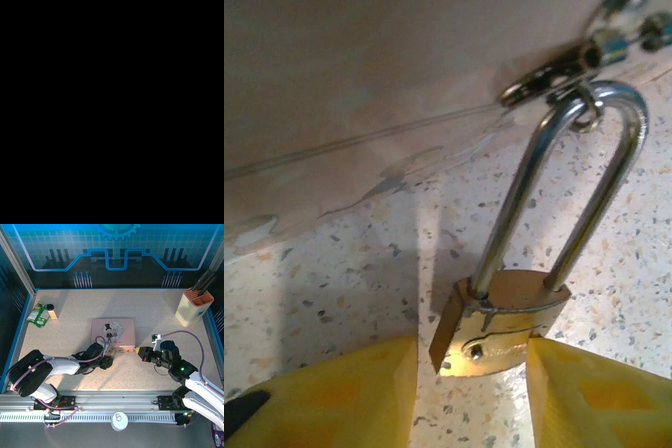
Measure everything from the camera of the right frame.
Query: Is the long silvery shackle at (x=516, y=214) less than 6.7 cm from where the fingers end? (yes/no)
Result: Yes.
